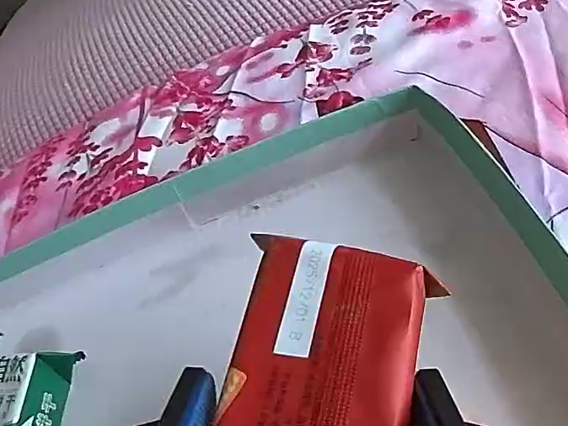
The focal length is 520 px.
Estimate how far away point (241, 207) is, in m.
0.248
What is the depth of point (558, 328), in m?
0.162
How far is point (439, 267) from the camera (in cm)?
19.9
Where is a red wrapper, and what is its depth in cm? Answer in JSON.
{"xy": [312, 416], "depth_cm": 10.2}
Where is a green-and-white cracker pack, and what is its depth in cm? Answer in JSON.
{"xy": [17, 396], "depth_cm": 17.9}
